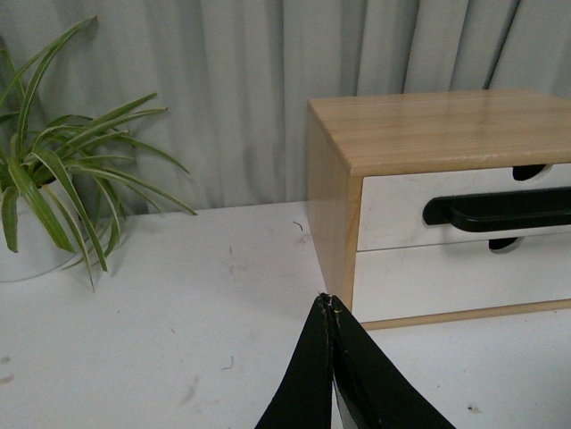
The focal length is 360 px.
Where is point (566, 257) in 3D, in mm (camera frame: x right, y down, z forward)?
(305, 41, 383)

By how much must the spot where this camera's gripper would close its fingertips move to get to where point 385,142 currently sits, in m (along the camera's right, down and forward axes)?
(0.089, -0.096, 0.244)

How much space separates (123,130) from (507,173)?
0.529 m

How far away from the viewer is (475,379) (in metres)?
0.357

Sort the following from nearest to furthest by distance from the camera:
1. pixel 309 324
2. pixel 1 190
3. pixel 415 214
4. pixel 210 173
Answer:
pixel 309 324 → pixel 415 214 → pixel 1 190 → pixel 210 173

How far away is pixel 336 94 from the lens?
1.857 ft

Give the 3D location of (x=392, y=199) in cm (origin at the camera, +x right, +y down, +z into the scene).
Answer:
(9.6, -1.8, 31.9)

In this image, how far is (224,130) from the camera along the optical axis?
588 millimetres

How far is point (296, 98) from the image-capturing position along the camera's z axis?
1.849 feet

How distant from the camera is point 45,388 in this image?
36.3 cm

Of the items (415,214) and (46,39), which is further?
(46,39)

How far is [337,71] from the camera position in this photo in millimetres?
548

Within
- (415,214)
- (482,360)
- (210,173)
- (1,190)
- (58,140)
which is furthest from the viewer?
(210,173)

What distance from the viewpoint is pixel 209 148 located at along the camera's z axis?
604 millimetres

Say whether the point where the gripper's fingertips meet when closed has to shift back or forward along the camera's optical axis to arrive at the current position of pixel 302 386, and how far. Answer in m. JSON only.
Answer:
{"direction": "back", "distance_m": 0.035}

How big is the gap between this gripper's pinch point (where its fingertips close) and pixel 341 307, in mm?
11

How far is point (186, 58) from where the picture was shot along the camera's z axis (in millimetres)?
526

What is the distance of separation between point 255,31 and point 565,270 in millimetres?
498

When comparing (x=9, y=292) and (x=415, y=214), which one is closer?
(x=415, y=214)

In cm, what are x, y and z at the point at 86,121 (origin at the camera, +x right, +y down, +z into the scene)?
(-31.3, -15.5, 55.5)

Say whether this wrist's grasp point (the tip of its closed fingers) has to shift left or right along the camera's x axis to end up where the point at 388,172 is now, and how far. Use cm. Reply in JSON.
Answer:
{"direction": "right", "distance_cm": 7.9}

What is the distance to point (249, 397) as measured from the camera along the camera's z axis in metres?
0.349

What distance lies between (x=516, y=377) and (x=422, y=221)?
0.192 m

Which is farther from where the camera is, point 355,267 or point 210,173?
point 210,173

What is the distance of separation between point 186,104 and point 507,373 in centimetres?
55.0

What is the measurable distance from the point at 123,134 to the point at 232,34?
8.96 inches

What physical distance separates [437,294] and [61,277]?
506mm
